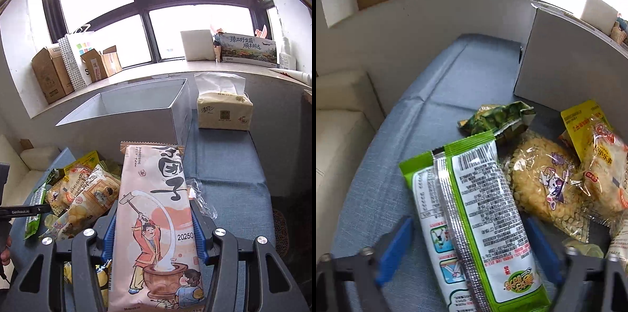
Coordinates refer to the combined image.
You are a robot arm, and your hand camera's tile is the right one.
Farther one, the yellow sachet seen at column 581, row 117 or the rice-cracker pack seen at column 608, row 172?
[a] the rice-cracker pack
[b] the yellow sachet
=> [b] the yellow sachet
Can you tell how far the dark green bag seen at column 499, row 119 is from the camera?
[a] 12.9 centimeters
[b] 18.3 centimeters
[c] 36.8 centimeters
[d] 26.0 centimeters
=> [a] 12.9 centimeters
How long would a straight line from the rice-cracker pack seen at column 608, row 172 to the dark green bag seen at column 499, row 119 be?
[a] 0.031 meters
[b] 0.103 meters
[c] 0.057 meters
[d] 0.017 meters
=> [b] 0.103 meters
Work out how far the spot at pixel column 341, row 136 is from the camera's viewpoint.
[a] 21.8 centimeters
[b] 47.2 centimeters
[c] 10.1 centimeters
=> [b] 47.2 centimeters
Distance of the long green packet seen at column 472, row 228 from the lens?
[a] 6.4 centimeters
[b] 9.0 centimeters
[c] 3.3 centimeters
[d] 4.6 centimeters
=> [b] 9.0 centimeters
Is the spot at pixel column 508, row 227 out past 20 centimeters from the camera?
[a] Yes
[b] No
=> [b] No
